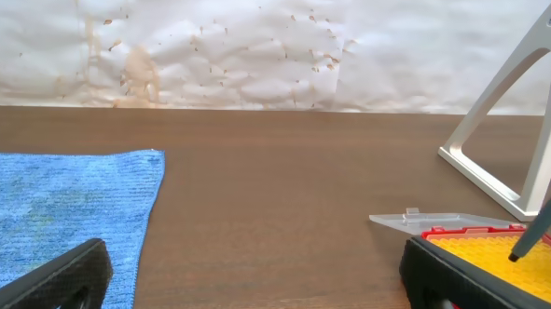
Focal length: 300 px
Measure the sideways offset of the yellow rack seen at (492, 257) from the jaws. 226 millimetres to the right
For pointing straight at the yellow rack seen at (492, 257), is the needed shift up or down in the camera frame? down
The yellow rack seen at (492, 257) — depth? 288 millimetres
